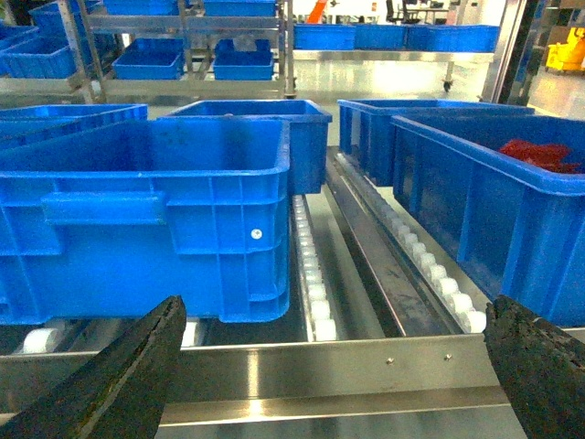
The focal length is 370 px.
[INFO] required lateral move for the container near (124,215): left
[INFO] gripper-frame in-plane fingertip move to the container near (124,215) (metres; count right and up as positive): [-0.161, -0.080]
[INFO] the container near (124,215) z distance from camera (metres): 0.318
